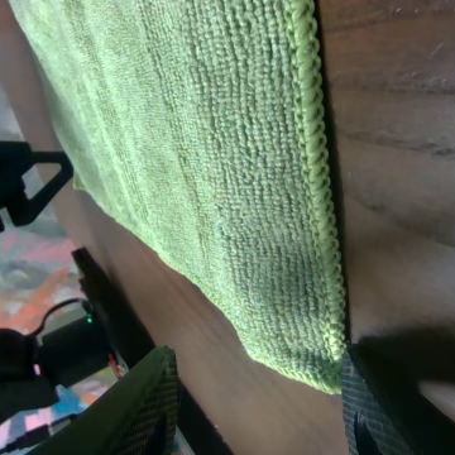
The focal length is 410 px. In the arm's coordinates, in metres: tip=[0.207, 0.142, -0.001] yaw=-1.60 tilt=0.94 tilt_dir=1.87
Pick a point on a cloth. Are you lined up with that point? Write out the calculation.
Cloth: pixel (162, 162)
Where the gripper would land if it went straight down: (294, 350)
Offset right in the picture ≈ -0.082 m
Offset up in the picture ≈ 0.011 m
Picture right, in the arm's axes = (cos(yaw), sin(yaw)) = (cos(-1.60), sin(-1.60)) = (-0.029, -1.000)
Picture up, in the arm's axes = (-sin(yaw), cos(yaw)) = (1.000, -0.029)
Move = offset right * picture right + offset up * picture up = -0.082 * (-0.029, -1.000) + 0.011 * (1.000, -0.029) = (0.013, 0.082) m
New position = tip + move = (0.207, 0.142) + (0.013, 0.082) = (0.220, 0.224) m
Distance to move = sqrt(0.013^2 + 0.082^2) = 0.083 m
Lined up (within 0.02 m)? 0.083 >= 0.02, so no
